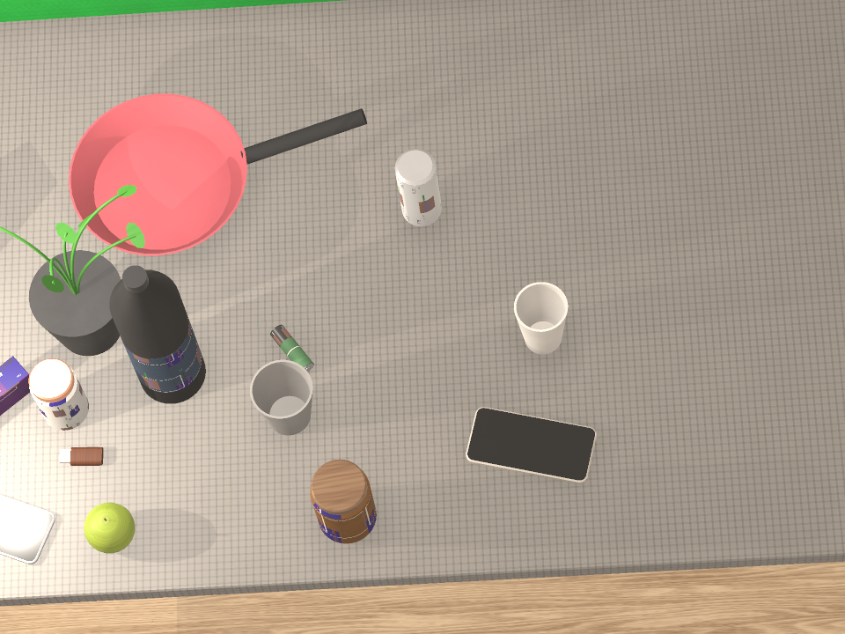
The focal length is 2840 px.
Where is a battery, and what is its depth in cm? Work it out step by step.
Location: (290, 347)
Edges: (274, 327), (309, 370)
Size in pixels = √((309 - 274)² + (370 - 327)²) = 55 px
Actual size ≈ 7.5 cm
Distance = focal length × actual size / size in pixels = 2840 × 7.5 / 55 = 387.3 cm
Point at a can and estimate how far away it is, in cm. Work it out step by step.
Location: (418, 187)
Edges: (399, 190), (437, 184)
Size in pixels = √((437 - 399)² + (190 - 184)²) = 38 px
Actual size ≈ 5.0 cm
Distance = focal length × actual size / size in pixels = 2840 × 5.0 / 38 = 373.7 cm
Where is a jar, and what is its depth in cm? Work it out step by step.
Location: (58, 394)
Edges: (37, 404), (80, 383)
Size in pixels = √((80 - 37)² + (404 - 383)²) = 48 px
Actual size ≈ 6.0 cm
Distance = focal length × actual size / size in pixels = 2840 × 6.0 / 48 = 355.0 cm
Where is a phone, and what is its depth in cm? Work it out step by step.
Location: (531, 445)
Edges: (471, 433), (591, 456)
Size in pixels = √((591 - 471)² + (456 - 433)²) = 122 px
Actual size ≈ 15.7 cm
Distance = focal length × actual size / size in pixels = 2840 × 15.7 / 122 = 365.5 cm
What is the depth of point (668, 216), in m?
3.763
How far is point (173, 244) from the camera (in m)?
3.792
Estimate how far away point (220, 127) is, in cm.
382.5
